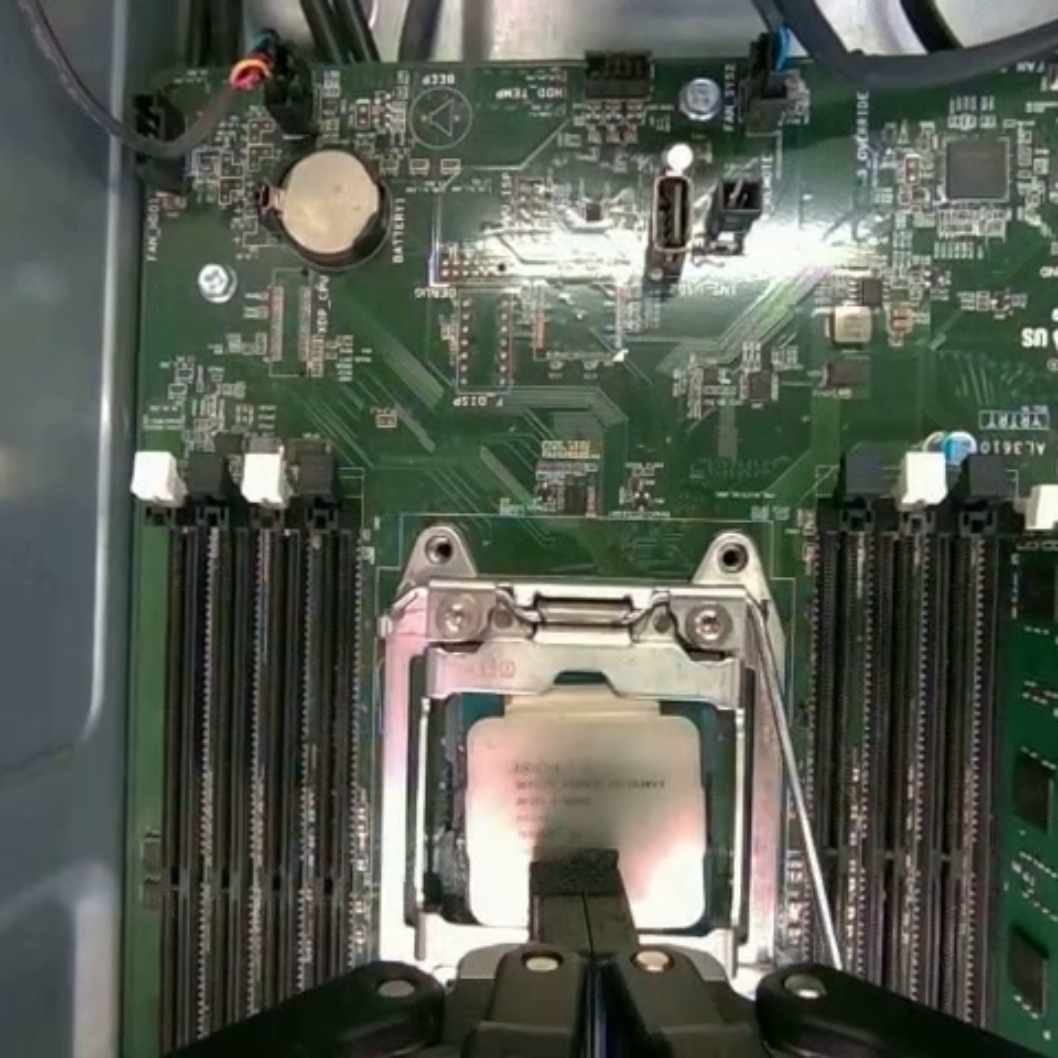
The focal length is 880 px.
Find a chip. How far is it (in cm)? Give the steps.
Position in the image: (979, 164)
Opposite edges: (946, 169), (1008, 169)
Apparent size = 1008 - 946 = 62 px
Real size ~ 1.1 cm
Distance = focal length * real size / apparent size = 880 * 1.1 / 62 = 15.6 cm
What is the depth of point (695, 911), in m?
0.158
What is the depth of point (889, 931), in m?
0.161
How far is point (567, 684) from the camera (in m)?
0.161
